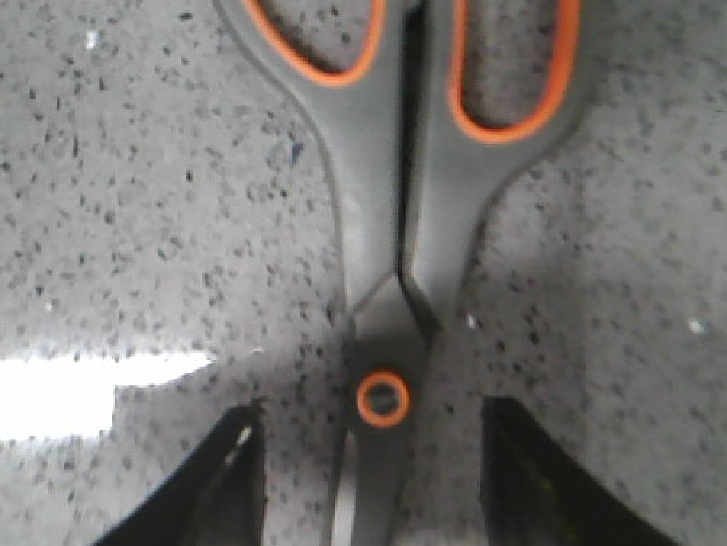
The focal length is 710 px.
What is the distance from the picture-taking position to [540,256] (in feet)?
0.486

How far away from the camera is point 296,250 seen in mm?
146

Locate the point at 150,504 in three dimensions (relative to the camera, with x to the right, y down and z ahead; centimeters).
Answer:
(-2.5, 2.7, 8.5)

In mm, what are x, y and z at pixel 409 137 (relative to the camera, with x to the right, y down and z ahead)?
(9, -27, 139)

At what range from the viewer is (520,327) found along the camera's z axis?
149 millimetres

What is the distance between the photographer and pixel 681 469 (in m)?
0.151

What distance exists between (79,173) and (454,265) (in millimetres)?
77

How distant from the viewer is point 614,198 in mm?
148

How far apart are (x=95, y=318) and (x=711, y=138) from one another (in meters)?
0.132

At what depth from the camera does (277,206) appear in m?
0.146

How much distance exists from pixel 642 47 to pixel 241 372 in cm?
10.7

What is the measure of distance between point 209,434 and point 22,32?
0.093 metres

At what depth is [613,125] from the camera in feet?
0.483

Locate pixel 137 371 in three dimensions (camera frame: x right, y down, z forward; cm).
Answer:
(-4.6, 2.0, 14.6)

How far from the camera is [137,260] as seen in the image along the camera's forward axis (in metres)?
0.145

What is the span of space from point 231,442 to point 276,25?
3.23 inches

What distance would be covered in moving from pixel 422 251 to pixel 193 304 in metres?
0.048

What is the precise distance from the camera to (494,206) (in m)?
0.146
